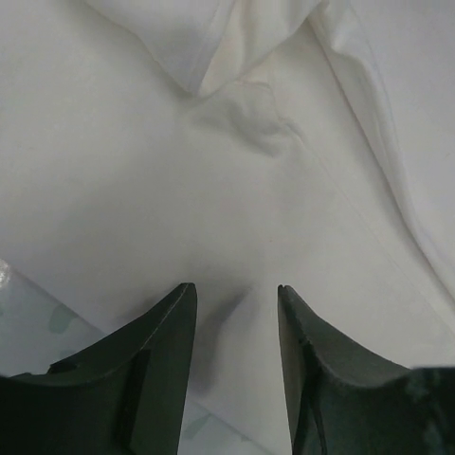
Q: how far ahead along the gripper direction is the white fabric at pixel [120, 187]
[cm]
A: Roughly 3.1cm
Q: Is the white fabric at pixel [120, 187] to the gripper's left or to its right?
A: Left
